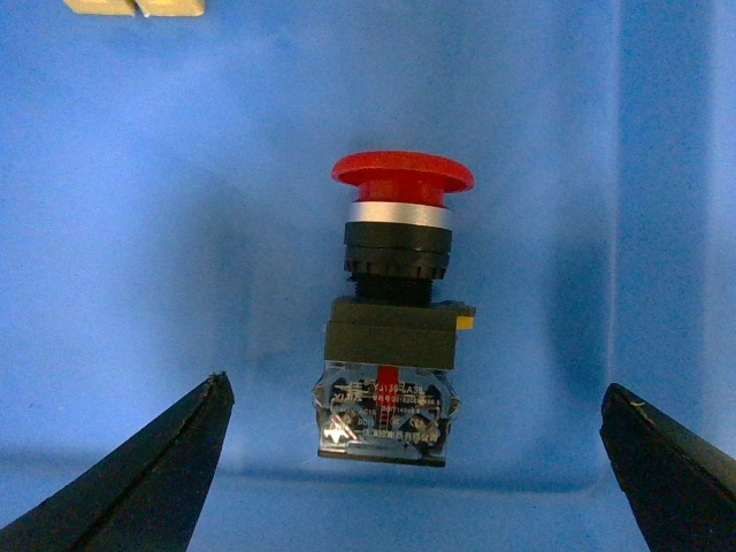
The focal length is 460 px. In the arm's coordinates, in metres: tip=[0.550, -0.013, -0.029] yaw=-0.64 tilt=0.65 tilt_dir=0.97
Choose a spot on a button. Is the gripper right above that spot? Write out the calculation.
Button: pixel (395, 316)
Going straight down, the gripper lands at: (404, 375)
Offset right in the image ≈ -0.003 m
Offset up in the image ≈ 0.014 m
Image right, in the arm's axes = (cos(yaw), sin(yaw)) = (cos(-0.64), sin(-0.64)) = (0.802, -0.597)
Image up, in the arm's axes = (-sin(yaw), cos(yaw)) = (0.597, 0.802)
Move = offset right * image right + offset up * image up = -0.003 * (0.802, -0.597) + 0.014 * (0.597, 0.802) = (0.006, 0.013) m
Target = tip + move = (0.550, -0.013) + (0.006, 0.013) = (0.556, 0.000) m
Length of the move = sqrt(0.006^2 + 0.013^2) = 0.014 m
Lined up (within 0.02 m)? 0.014 < 0.02, so yes
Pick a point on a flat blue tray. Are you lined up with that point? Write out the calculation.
Flat blue tray: pixel (137, 230)
Going straight down, the gripper lands at: (404, 375)
Offset right in the image ≈ -0.084 m
Offset up in the image ≈ 0.041 m
Image right, in the arm's axes = (cos(yaw), sin(yaw)) = (cos(-0.64), sin(-0.64)) = (0.802, -0.597)
Image up, in the arm's axes = (-sin(yaw), cos(yaw)) = (0.597, 0.802)
Move = offset right * image right + offset up * image up = -0.084 * (0.802, -0.597) + 0.041 * (0.597, 0.802) = (-0.043, 0.083) m
Target = tip + move = (0.550, -0.013) + (-0.043, 0.083) = (0.507, 0.070) m
Length of the move = sqrt((-0.043)^2 + 0.083^2) = 0.093 m
Lined up (within 0.02 m)? 0.093 >= 0.02, so no
